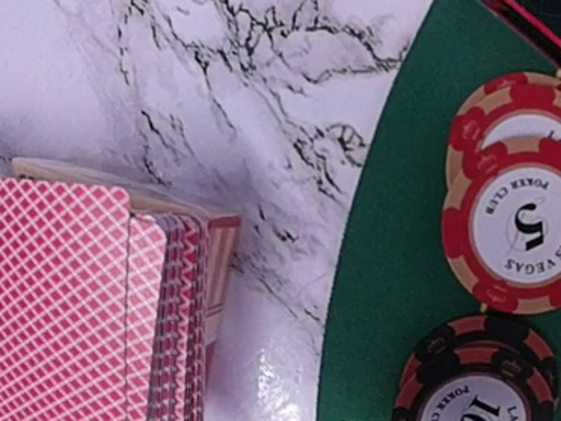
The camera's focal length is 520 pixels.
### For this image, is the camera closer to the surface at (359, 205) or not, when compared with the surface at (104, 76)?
yes

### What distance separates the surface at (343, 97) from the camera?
12.8 cm

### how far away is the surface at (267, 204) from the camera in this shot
13.3 cm

